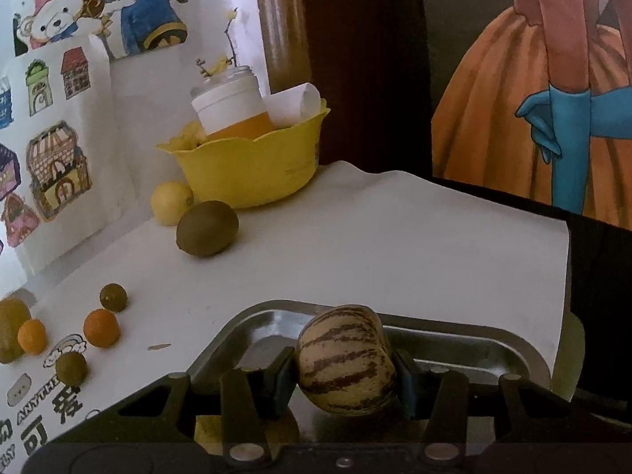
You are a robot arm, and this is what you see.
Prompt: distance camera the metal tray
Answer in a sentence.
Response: The distance from the camera to the metal tray comes out to 8.6 inches.

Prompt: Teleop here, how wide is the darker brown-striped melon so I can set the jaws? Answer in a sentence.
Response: To grasp the darker brown-striped melon, the gripper must open about 1.3 inches.

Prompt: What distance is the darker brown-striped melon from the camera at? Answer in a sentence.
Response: In this image, the depth of the darker brown-striped melon is roughly 4.4 inches.

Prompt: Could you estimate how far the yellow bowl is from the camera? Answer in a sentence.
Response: The estimated depth of the yellow bowl from the camera is 12.8 inches.

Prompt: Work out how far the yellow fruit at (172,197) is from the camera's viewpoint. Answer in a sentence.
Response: From the lens, the yellow fruit at (172,197) is about 13.9 inches away.

